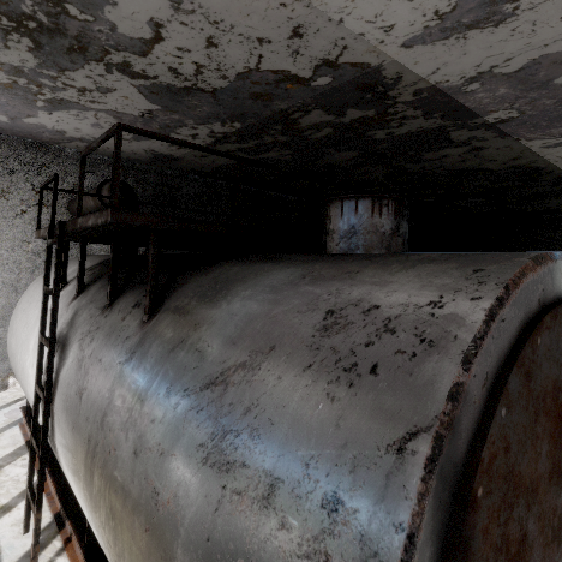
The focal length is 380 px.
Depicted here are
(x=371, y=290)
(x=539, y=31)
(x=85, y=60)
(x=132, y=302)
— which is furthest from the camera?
(x=85, y=60)

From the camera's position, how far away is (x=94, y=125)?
8.79m

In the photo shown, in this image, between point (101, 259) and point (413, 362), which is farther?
point (101, 259)

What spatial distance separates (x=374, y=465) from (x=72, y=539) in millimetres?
5162

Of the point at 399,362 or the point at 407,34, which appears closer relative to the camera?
the point at 399,362

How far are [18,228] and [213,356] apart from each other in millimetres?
10296

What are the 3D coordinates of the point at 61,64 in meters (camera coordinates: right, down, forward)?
(-3.76, -3.72, 5.98)

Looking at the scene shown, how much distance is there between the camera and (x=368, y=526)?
1.42 meters

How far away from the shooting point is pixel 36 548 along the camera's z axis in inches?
169

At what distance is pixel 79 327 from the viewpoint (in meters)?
4.39

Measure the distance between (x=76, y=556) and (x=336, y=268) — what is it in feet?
15.9

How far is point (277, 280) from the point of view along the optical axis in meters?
2.84

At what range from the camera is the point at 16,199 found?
9.84m

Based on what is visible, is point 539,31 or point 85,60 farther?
point 85,60

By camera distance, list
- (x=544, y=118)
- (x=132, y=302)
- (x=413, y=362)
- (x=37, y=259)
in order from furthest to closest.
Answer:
(x=37, y=259), (x=544, y=118), (x=132, y=302), (x=413, y=362)

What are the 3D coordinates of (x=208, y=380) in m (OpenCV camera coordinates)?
(-0.45, 0.59, 2.37)

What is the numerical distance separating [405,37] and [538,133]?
533 centimetres

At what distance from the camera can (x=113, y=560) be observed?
9.55ft

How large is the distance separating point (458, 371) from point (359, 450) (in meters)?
0.48

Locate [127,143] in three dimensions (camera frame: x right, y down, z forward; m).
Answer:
(-4.29, -3.86, 10.10)

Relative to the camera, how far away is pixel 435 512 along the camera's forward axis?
1.42 meters

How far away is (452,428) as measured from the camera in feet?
4.89

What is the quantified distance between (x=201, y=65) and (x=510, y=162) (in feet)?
30.2
